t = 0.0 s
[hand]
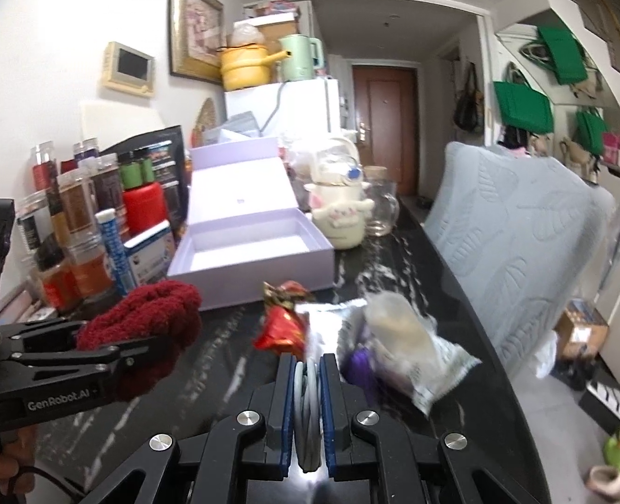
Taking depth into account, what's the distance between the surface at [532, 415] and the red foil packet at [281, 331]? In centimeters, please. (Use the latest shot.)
roughly 122 cm
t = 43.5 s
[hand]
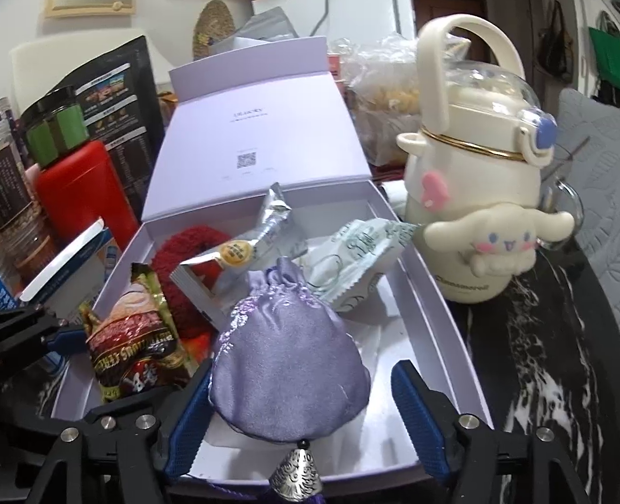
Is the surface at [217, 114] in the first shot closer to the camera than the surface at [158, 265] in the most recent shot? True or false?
false
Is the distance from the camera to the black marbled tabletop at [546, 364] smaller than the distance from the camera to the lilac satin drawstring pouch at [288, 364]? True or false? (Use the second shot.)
false
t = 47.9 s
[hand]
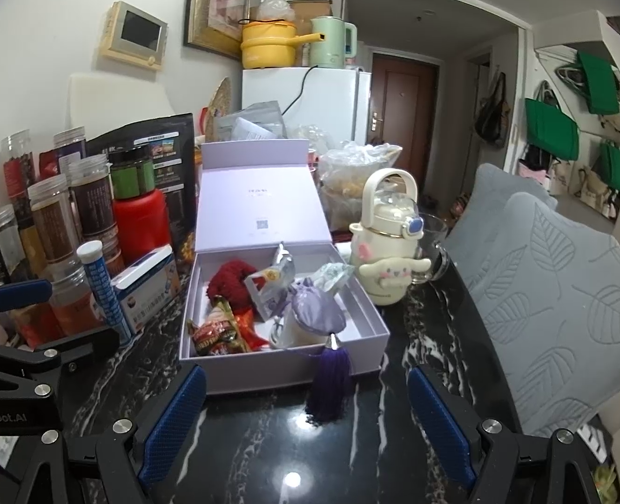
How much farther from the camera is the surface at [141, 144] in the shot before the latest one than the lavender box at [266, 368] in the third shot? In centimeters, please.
5 cm
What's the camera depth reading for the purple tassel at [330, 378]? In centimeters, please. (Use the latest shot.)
roughly 25 cm
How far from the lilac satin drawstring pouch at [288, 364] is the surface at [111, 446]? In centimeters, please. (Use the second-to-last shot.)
roughly 6 cm
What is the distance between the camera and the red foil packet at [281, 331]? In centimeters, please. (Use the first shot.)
roughly 25 cm
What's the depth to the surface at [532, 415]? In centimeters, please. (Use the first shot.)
roughly 77 cm
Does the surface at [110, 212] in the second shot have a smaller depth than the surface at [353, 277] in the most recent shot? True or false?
true
